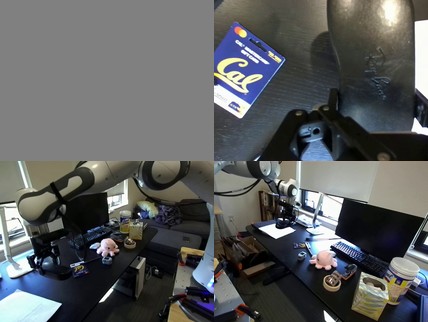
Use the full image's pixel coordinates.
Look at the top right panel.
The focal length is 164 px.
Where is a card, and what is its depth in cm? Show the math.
Pixel: (243, 69)
Edges: (214, 102), (260, 39)
Size in pixels = sqrt((260 - 214)**2 + (102 - 39)**2) = 78 px
Physical size ~ 13.5 cm
Distance from the camera = focal length * physical size / size in pixels = 164 * 13.5 / 78 = 28.4 cm
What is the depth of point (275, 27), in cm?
26.6
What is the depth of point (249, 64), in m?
0.272
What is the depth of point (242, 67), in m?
0.272
